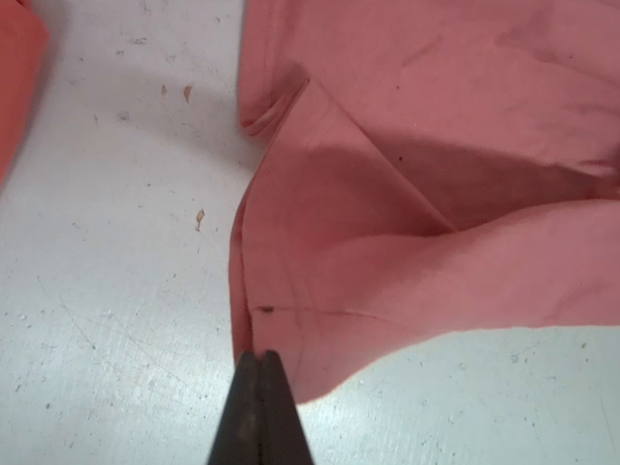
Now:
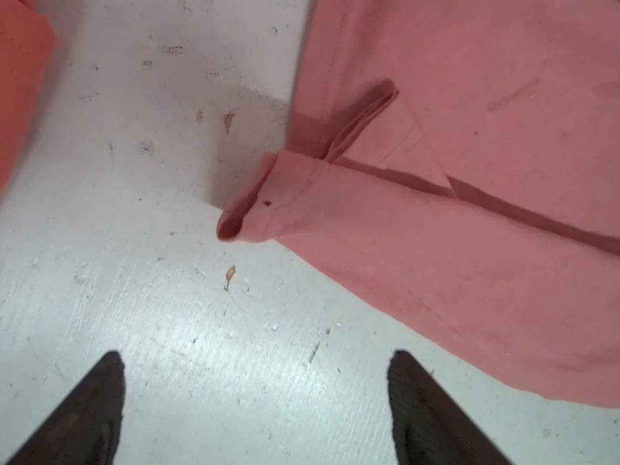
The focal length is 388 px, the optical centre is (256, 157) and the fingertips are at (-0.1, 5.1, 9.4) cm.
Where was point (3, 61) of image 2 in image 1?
[10, 49]
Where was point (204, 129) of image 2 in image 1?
[168, 99]
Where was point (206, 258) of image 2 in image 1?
[179, 204]
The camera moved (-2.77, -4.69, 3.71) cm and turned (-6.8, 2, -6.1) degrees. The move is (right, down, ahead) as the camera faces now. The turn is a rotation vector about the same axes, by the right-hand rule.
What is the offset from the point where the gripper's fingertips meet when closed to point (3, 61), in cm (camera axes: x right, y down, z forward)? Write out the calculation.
Match in image 1: (10, 49)
Lens distortion: small
Without the rotation = (10, 49) rotated by (6.8, -2, 6.1) degrees = (-5, -34)
Disparity in y = -34 - 61 = -95 px
Pixels from centre = -34 - 157 = -191 px
Depth = (focal length × move down - pixels from centre × move ahead) / disparity = (388 × (-4.69) - (-191) × 3.71) / (-95) = (-1819.72 - (-708.61)) / (-95) = -1111.11 / (-95) = 11.7 cm
Right of the camera ≈ -7.7 cm
Down from the camera ≈ -2.7 cm
From the fingertips = (right, down, depth) - fingertips = (-7.7, -2.7, 11.7) - (-0.1, 5.1, 9.4) = (-7.6, -7.8, 2.3) cm
Between the fingers? no
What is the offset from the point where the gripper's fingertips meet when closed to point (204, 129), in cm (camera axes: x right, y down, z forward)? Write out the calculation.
Match in image 1: (168, 99)
Lens distortion: small
Without the rotation = (168, 99) rotated by (6.8, -2, 6.1) degrees = (161, 40)
Disparity in y = 40 - 129 = -89 px
Pixels from centre = 40 - 157 = -117 px
Depth = (focal length × move down - pixels from centre × move ahead) / disparity = (388 × (-4.69) - (-117) × 3.71) / (-89) = (-1819.72 - (-434.07)) / (-89) = -1385.65 / (-89) = 15.6 cm
Right of the camera = (x - centre x) × depth / focal length = (204 - 256) × 15.6 / 388 = -2.1 cm
Down from the camera = (y - centre y) × depth / focal length = (129 - 157) × 15.6 / 388 = -1.1 cm
From the fingertips = (right, down, depth) - fingertips = (-2.1, -1.1, 15.6) - (-0.1, 5.1, 9.4) = (-2.0, -6.2, 6.2) cm
Between the fingers? no
